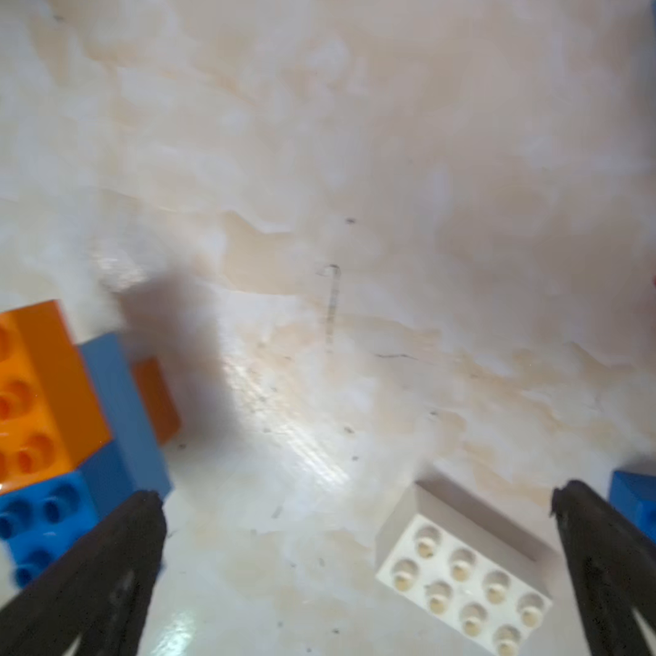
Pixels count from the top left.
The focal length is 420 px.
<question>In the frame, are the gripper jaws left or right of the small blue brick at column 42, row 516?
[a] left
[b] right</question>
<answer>[b] right</answer>
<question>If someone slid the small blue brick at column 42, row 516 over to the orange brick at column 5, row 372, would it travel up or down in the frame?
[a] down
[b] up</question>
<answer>[b] up</answer>
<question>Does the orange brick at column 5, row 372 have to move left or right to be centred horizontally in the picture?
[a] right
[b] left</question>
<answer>[a] right</answer>
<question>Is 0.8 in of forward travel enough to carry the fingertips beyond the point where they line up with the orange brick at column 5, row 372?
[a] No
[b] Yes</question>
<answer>[a] No</answer>
